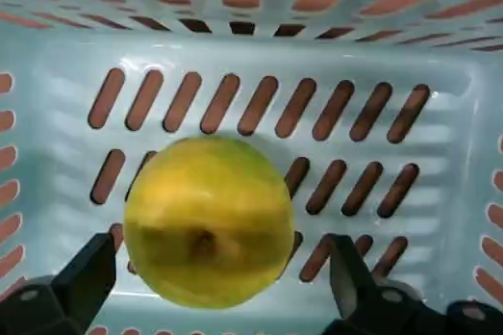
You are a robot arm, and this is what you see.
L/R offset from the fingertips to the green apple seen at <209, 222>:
7 millimeters to the left
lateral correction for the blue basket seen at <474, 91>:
right
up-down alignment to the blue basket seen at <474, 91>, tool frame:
59 millimeters up
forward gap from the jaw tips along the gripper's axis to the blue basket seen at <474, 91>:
64 millimeters
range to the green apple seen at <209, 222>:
158 millimeters
